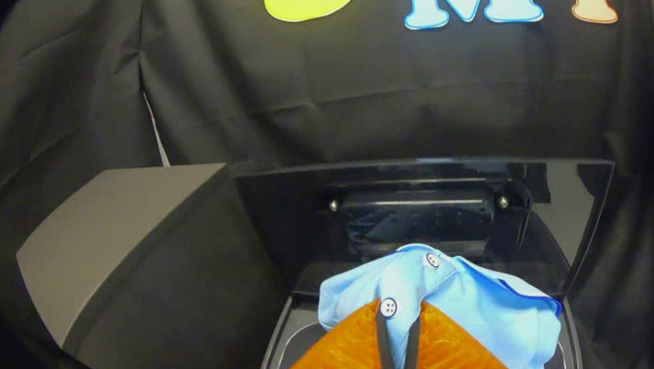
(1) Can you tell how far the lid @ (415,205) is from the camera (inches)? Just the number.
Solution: 9.2
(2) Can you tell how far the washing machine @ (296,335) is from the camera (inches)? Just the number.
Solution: 14.1
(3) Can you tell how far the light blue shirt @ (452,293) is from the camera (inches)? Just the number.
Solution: 5.2
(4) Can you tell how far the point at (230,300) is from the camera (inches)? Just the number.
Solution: 12.2
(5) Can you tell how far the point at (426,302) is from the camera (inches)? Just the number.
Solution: 4.8
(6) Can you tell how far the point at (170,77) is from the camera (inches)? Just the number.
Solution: 34.7
